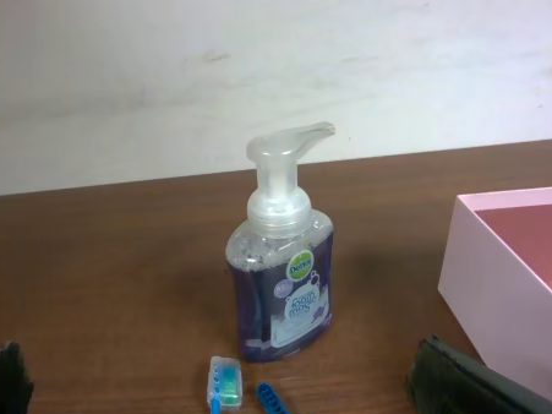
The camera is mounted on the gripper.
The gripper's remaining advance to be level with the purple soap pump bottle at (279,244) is 0.15m.
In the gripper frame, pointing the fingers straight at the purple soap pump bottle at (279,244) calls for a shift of 0.04m to the right and 0.05m down.
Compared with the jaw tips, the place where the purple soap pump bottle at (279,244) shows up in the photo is higher.
